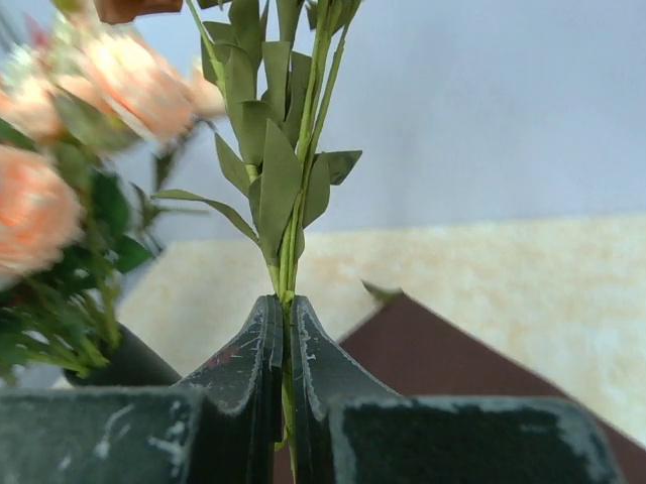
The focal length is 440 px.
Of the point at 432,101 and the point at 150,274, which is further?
the point at 150,274

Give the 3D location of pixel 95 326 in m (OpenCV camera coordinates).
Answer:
(-0.198, 0.073, 0.366)

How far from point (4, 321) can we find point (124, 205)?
114 mm

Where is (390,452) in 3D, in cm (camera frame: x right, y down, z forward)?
(0.5, 1.5, 3.1)

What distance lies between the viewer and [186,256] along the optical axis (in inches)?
36.26

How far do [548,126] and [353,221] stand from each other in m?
0.34

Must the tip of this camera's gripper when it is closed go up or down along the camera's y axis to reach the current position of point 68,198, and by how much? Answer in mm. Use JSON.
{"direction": "up", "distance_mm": 47}

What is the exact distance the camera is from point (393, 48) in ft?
1.90

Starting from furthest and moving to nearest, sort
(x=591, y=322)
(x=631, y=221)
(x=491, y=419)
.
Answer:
(x=631, y=221), (x=591, y=322), (x=491, y=419)

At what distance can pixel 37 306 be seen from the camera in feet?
0.98

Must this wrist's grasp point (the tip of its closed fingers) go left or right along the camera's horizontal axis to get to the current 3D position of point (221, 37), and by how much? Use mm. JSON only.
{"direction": "left", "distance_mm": 27}

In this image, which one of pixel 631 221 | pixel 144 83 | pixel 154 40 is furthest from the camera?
pixel 154 40

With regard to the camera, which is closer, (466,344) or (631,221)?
(466,344)

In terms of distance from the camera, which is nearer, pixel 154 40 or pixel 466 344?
pixel 466 344

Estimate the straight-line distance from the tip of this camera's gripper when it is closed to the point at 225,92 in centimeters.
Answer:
8.1

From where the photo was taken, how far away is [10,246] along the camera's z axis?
216 mm

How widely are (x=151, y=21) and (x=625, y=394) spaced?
77.5 centimetres

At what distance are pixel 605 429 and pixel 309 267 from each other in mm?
462

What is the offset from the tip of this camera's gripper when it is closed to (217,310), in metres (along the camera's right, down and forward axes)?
(-0.170, 0.096, 0.594)

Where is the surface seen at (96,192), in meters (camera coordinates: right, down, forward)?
(-0.165, -0.036, 0.307)

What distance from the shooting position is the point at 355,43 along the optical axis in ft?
1.93

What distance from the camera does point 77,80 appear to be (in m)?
0.24

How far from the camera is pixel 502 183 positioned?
0.65m

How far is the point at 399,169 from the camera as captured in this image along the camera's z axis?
27.29 inches

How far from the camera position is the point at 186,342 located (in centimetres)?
70.1

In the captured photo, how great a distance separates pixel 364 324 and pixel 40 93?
1.550ft

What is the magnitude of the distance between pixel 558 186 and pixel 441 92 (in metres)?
0.21
